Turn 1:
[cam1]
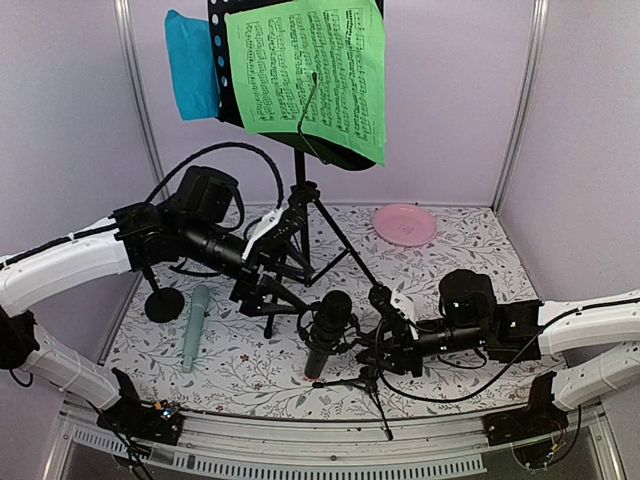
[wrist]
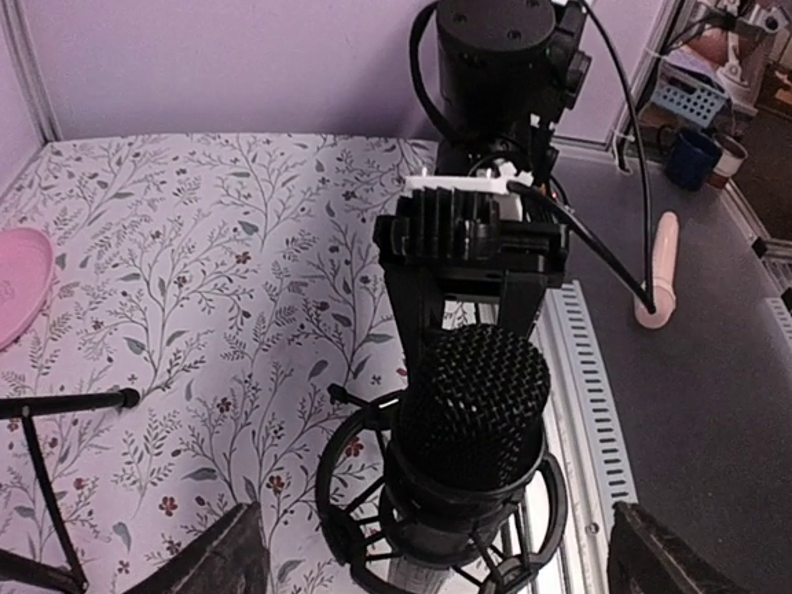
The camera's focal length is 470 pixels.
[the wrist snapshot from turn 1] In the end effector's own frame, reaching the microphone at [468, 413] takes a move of 0.8 centimeters right, 1.1 centimeters up and 2.9 centimeters forward.
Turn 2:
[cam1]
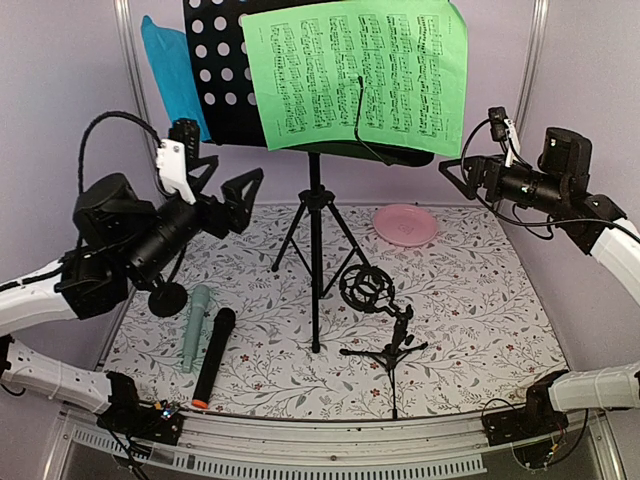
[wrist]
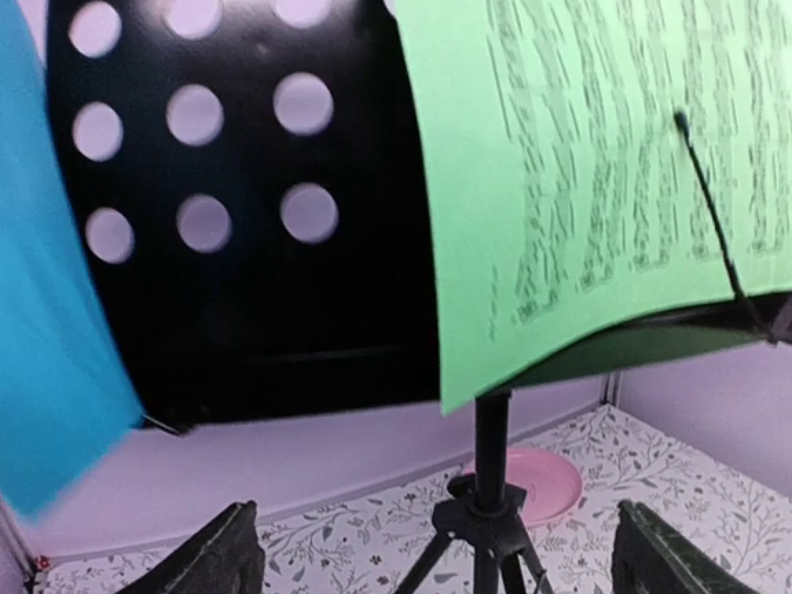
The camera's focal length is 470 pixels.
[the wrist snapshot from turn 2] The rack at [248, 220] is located 13.4 centimeters from the end effector's fingertips.
